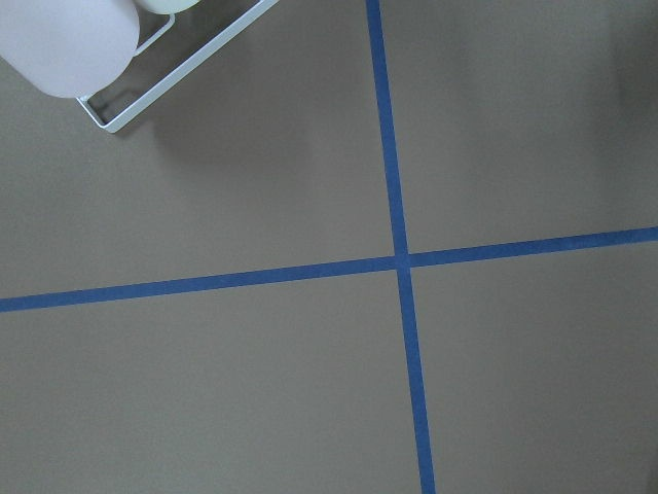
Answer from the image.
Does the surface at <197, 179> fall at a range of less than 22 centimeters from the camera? no
